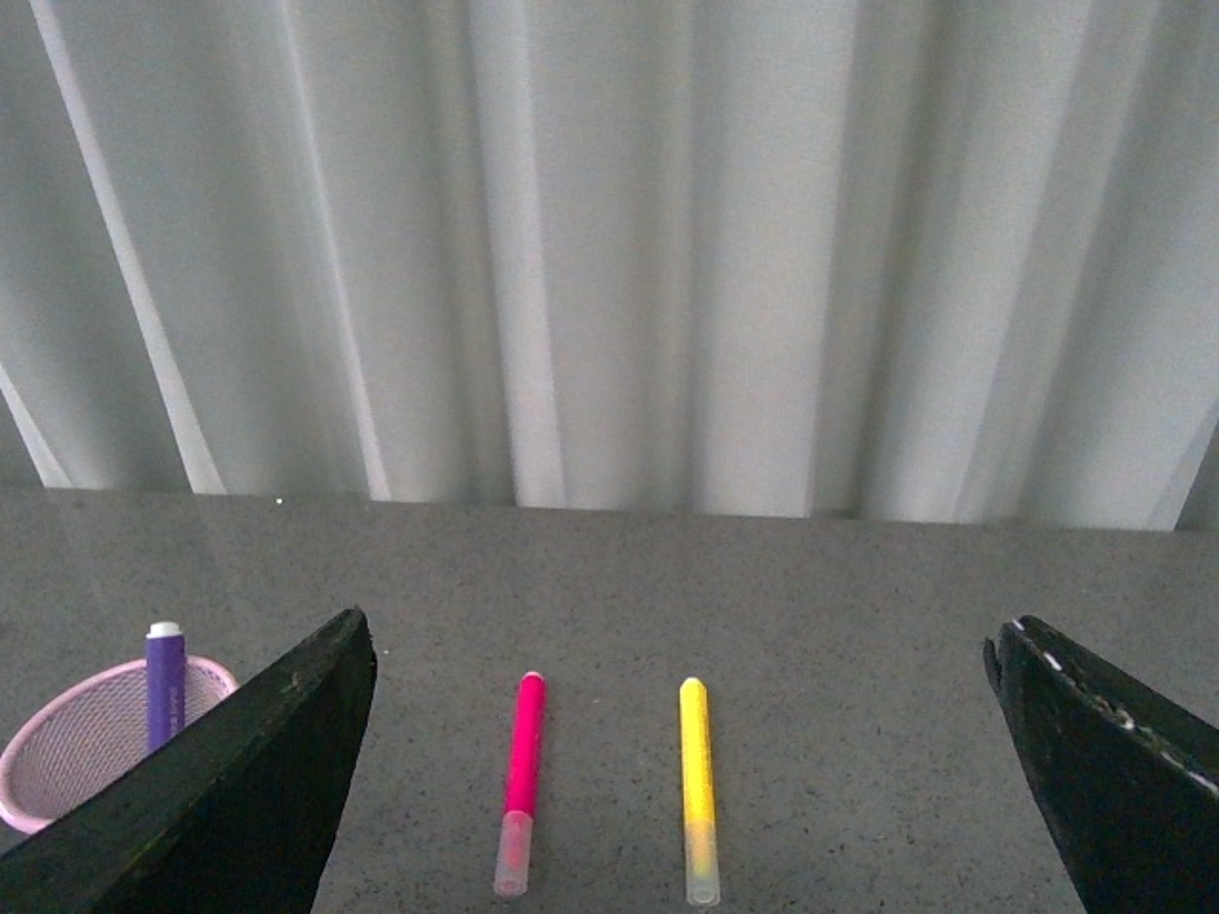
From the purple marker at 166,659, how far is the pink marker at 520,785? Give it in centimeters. 18.4 cm
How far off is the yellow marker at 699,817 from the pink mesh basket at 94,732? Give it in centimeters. 29.2 cm
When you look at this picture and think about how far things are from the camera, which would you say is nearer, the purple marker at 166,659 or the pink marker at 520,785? The purple marker
